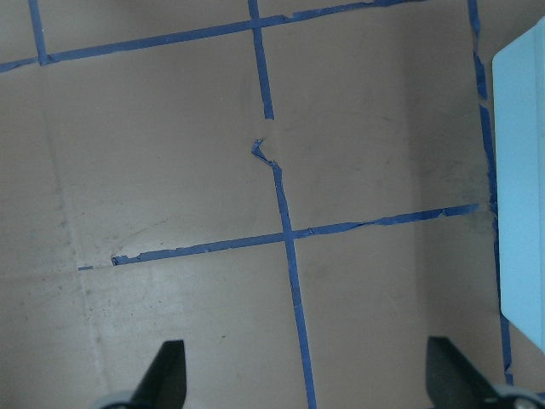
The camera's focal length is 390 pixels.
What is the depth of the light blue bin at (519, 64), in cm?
40.9
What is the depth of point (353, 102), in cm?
44.1
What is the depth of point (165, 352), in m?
0.133
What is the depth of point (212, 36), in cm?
43.6
